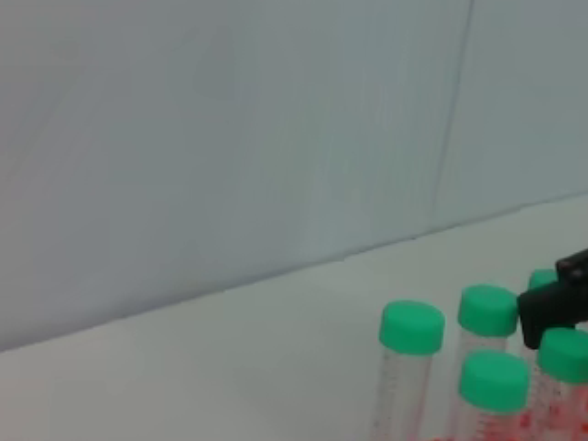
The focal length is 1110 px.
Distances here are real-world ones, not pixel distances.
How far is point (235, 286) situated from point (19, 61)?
205 mm

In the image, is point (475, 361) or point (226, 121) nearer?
point (475, 361)

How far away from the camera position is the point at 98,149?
55.5cm

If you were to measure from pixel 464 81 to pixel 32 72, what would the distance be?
0.324 metres

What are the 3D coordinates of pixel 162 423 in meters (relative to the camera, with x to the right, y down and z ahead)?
(-0.059, 0.091, 0.505)

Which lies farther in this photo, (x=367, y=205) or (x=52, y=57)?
(x=367, y=205)

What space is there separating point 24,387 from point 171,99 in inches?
6.30

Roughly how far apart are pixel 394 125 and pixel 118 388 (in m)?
0.268

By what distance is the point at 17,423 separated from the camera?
1.612 ft

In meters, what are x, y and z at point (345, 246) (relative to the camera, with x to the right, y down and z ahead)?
(0.033, 0.017, 0.714)

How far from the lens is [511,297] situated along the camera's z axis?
1.294ft

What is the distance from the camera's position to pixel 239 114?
60.9cm

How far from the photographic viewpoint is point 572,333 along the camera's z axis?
0.364 meters

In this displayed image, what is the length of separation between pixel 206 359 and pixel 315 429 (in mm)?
76

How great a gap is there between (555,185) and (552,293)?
498 millimetres

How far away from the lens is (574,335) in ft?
1.190

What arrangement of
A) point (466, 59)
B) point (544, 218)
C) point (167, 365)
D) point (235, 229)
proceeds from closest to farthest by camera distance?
1. point (167, 365)
2. point (235, 229)
3. point (466, 59)
4. point (544, 218)

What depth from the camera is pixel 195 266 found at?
2.063ft

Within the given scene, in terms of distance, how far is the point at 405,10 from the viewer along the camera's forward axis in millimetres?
671

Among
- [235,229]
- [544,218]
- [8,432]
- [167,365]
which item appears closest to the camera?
[8,432]

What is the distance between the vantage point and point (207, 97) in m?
0.590

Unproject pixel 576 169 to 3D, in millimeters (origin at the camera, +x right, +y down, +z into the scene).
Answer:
(224, -41, 880)

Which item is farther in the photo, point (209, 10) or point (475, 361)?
point (209, 10)
